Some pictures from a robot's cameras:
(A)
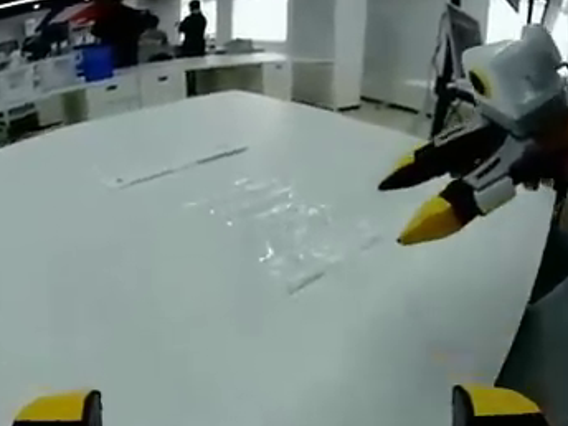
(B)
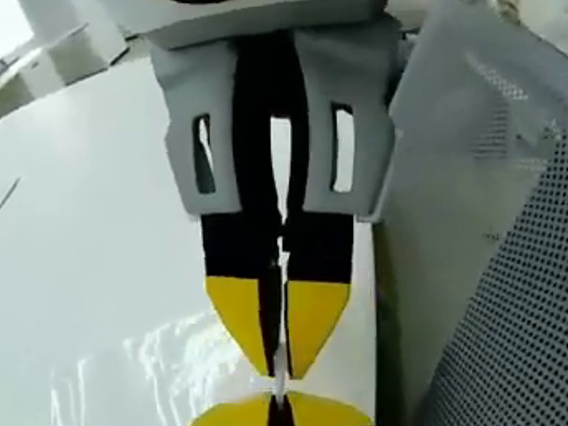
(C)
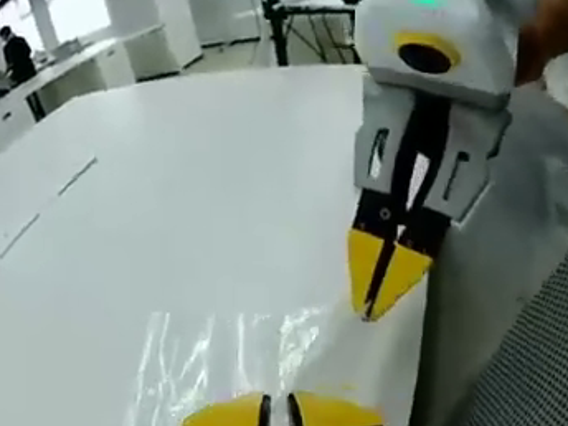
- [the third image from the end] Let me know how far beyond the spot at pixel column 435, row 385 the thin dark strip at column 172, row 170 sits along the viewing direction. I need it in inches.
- 14.5 inches.
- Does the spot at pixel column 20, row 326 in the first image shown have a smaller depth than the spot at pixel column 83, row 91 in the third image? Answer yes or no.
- Yes.
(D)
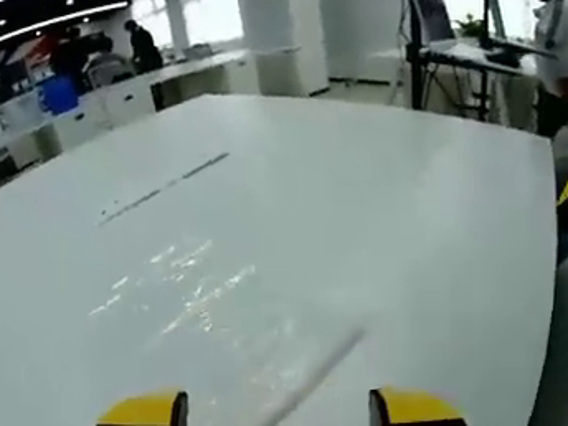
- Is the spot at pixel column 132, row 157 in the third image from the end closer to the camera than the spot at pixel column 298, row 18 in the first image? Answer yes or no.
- Yes.
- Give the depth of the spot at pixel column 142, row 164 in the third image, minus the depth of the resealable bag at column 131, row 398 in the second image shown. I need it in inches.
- 13.2 inches.
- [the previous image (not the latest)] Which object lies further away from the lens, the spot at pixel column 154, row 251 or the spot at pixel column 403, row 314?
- The spot at pixel column 154, row 251.
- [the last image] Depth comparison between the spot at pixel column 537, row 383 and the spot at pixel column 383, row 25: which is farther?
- The spot at pixel column 383, row 25.
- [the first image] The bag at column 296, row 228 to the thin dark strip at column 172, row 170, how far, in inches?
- 11.3 inches.
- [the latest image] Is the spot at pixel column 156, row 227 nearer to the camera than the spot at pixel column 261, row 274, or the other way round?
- The spot at pixel column 261, row 274.
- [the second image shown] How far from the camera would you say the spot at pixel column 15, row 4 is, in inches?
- 124.2 inches.
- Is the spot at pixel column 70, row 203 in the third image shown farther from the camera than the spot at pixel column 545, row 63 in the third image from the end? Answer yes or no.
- Yes.
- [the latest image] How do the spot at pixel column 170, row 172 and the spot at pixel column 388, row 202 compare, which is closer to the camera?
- The spot at pixel column 388, row 202.
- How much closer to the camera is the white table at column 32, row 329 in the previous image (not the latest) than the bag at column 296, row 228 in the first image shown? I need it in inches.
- 5.8 inches.
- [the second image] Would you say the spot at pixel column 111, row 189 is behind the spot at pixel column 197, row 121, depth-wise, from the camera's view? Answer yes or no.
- Yes.
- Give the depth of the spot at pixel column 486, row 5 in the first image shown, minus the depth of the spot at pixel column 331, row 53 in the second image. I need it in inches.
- 127.8 inches.
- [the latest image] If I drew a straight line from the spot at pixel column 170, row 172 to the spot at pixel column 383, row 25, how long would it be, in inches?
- 188.2 inches.
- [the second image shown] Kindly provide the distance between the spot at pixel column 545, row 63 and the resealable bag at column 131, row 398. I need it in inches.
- 13.2 inches.
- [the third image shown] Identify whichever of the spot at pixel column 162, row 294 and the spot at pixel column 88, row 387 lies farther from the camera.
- The spot at pixel column 162, row 294.
